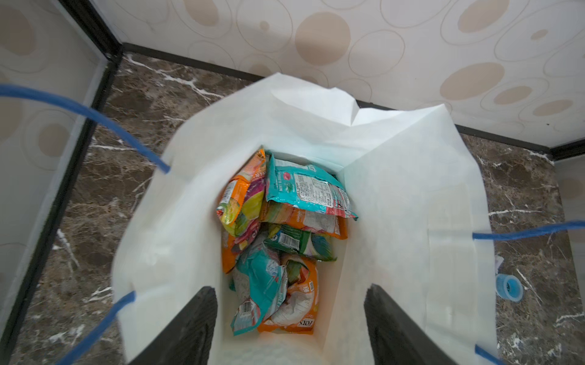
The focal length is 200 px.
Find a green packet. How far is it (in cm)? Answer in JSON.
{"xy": [291, 240], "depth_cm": 32.8}
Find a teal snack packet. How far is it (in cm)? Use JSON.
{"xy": [303, 186], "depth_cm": 29.0}
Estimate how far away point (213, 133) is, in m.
0.16
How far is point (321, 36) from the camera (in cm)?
38.5
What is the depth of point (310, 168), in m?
0.34
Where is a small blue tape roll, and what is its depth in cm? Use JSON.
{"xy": [508, 285], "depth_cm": 44.6}
